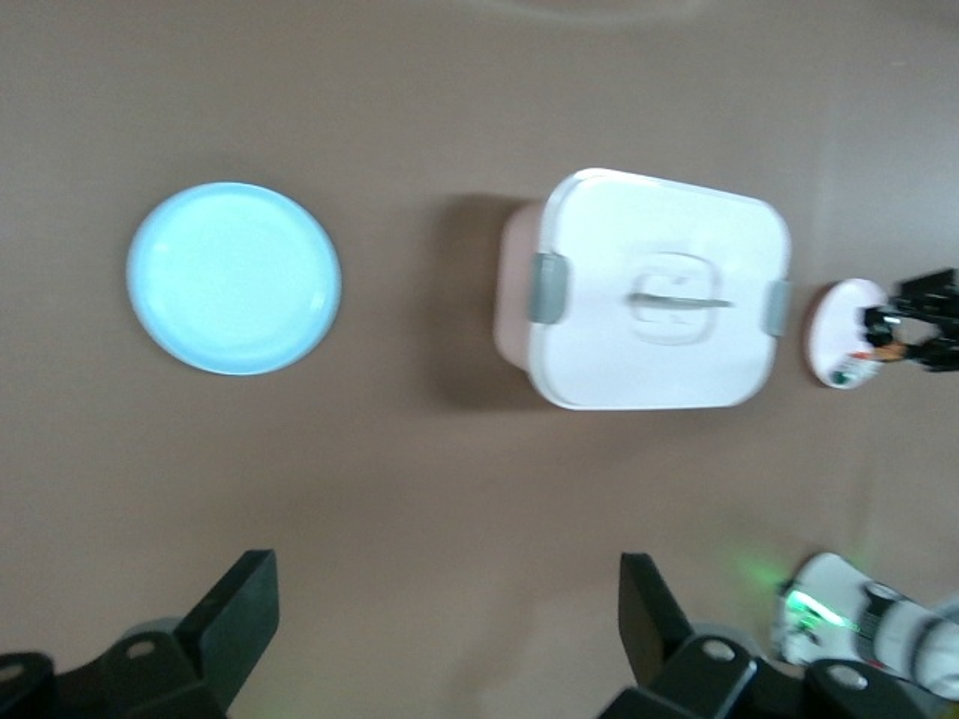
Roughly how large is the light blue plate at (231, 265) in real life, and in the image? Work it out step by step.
Physical size: about 18.4 cm
Edge pixels: (233, 183), (233, 373)
Size in the image = 373 - 183 = 190 px
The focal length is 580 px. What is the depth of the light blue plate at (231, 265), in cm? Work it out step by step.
Distance from the camera = focal length * physical size / size in the image = 580 * 18.4 / 190 = 56.2 cm
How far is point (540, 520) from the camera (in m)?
0.79
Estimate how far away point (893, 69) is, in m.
0.92
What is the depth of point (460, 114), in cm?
64.3
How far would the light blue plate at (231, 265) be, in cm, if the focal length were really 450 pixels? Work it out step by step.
Distance from the camera = focal length * physical size / size in the image = 450 * 18.4 / 190 = 43.6 cm
